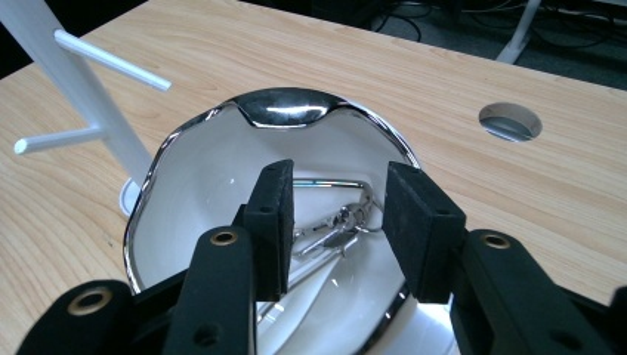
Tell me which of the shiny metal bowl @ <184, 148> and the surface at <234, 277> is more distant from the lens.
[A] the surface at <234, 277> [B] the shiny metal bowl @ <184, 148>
B
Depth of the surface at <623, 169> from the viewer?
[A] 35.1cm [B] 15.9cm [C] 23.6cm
C
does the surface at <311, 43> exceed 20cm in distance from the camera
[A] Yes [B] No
A
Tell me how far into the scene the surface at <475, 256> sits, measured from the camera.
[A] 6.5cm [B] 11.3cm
A
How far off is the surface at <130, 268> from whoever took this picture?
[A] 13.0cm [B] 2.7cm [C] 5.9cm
A
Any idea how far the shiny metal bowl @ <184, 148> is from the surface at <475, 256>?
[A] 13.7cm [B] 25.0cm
A
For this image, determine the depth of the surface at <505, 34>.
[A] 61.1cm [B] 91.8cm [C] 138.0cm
C
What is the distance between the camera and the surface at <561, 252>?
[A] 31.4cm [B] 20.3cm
B
